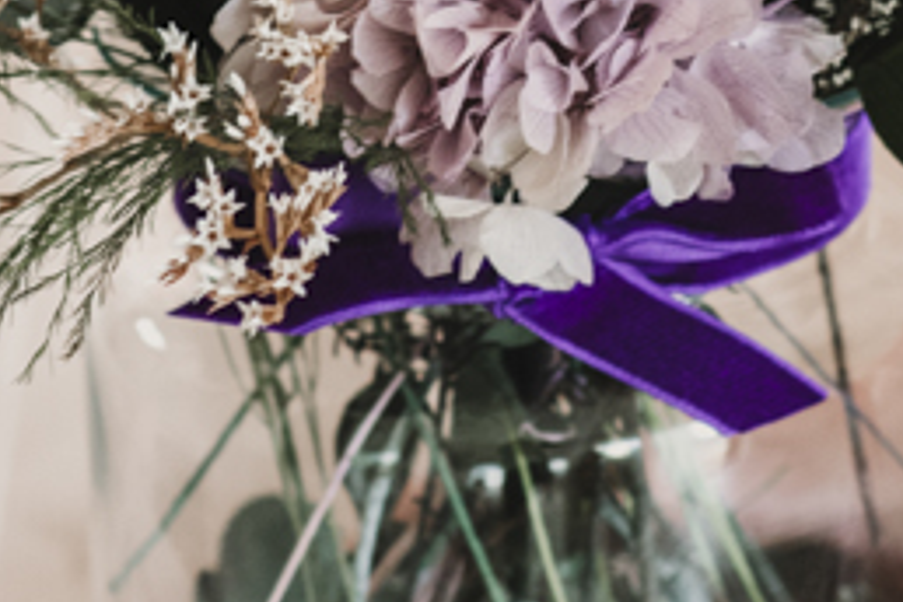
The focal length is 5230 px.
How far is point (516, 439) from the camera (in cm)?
95.2
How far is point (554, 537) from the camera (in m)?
0.96
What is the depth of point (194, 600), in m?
0.99
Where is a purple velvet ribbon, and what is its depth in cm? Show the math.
Pixel: (617, 285)
Edge pixels: (176, 306), (862, 208)
Apparent size = √((862 - 176)² + (306 - 208)²) = 693 px
True size ≈ 12.2 cm
Distance from the camera = focal length × true size / apparent size = 5230 × 12.2 / 693 = 92.1 cm
